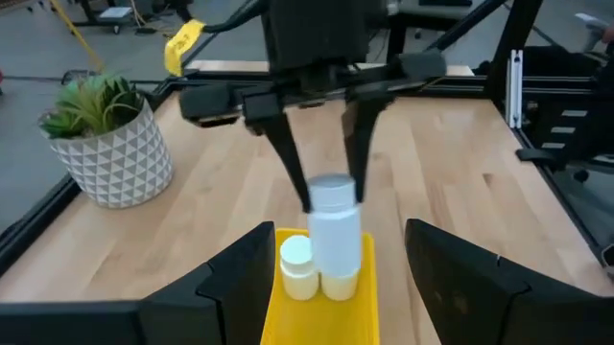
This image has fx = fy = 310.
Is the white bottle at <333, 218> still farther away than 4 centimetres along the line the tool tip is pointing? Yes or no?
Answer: Yes.
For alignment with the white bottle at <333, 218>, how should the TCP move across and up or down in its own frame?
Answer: Right: 0.6 centimetres / down: 4.6 centimetres.
